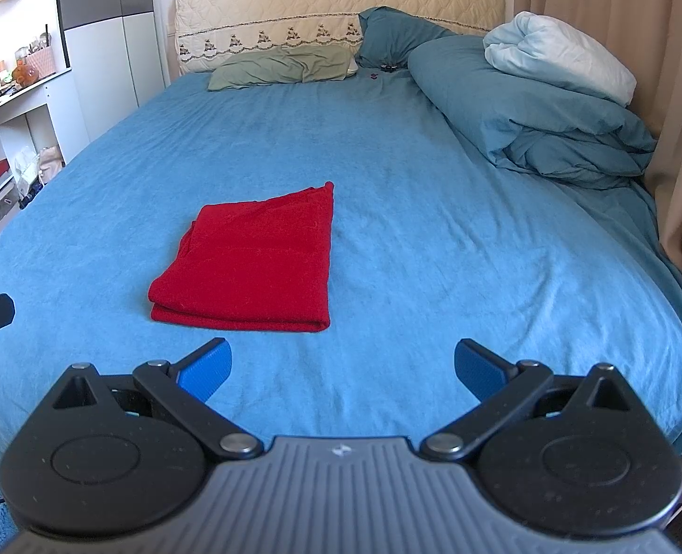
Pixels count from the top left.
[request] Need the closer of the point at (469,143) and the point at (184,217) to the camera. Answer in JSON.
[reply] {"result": "point at (184,217)"}
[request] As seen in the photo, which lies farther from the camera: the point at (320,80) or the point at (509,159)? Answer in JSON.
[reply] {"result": "point at (320,80)"}
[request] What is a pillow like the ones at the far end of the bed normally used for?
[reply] It is normally used to support the head while sleeping or resting.
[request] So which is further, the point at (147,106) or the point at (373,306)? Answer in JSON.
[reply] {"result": "point at (147,106)"}
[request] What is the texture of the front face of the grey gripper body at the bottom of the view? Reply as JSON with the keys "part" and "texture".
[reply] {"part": "grey gripper body", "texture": "ribbed with parallel ridges"}
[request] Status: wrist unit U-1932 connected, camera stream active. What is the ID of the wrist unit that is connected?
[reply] The connected wrist unit is U-1932.
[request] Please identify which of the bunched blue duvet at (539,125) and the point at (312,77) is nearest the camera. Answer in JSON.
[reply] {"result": "bunched blue duvet at (539,125)"}
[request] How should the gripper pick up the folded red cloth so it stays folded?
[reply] Grip all the layers together at the folded edge and lift slowly, keeping it level.
